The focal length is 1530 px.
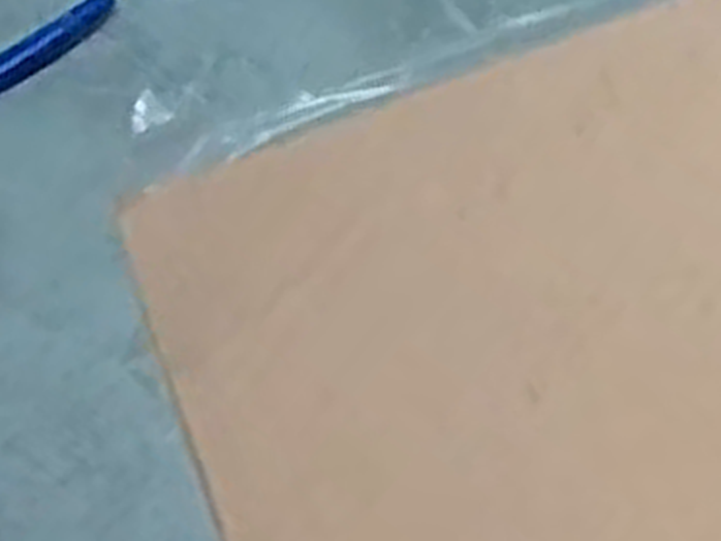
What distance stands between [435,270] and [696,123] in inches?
1.96

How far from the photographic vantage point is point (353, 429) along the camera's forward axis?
0.784ft

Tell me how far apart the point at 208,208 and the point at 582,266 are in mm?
60

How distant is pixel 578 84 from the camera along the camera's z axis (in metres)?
0.25

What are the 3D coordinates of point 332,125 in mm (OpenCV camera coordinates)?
(-5, -23, 245)

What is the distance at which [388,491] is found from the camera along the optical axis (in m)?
0.24

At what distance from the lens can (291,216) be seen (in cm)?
24.0

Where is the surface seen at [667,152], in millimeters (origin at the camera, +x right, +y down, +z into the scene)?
(50, -19, 248)

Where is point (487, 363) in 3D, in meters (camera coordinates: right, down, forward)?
(0.020, 0.014, 0.242)

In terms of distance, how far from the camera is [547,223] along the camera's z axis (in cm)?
24.5

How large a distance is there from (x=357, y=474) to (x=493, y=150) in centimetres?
5.6

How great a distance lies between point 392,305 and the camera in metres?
0.24

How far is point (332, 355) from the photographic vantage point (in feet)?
0.79

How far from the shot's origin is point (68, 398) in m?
0.62

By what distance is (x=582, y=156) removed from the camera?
0.810ft
